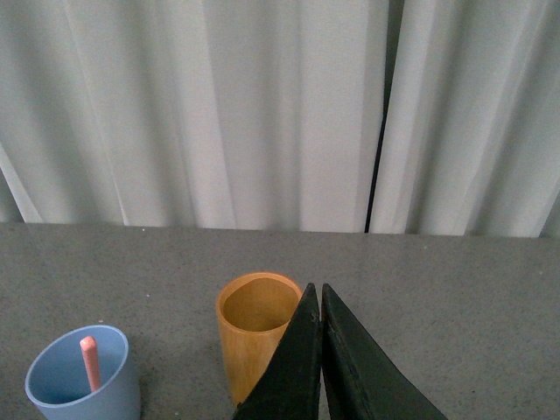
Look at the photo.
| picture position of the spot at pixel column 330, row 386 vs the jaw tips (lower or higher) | Lower. |
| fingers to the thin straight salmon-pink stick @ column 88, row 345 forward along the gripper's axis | 6.1 cm. |
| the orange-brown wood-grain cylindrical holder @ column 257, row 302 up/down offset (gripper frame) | 19.2 cm down. |
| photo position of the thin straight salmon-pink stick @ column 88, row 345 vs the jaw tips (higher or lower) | Lower. |
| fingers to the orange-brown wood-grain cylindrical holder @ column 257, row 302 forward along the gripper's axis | 19.4 cm. |
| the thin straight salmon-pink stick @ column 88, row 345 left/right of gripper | Left. |
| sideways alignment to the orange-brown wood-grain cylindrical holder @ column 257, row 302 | 3.3 cm to the left. |
